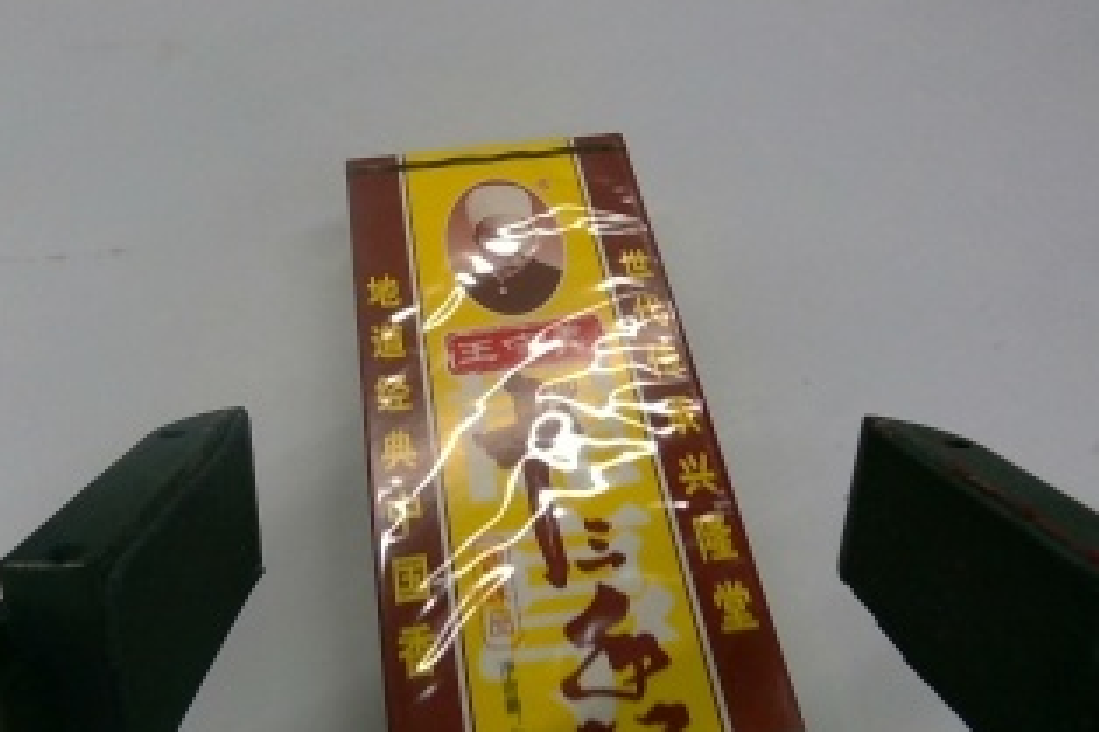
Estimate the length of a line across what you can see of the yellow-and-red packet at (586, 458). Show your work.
Physical span ~ 5.6 cm
Edges: (372, 481), (714, 445)
Span in the image = sqrt((714 - 372)**2 + (481 - 445)**2) = 344 px
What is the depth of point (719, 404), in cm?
15.6
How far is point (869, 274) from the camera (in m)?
0.17
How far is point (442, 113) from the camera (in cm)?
19.5
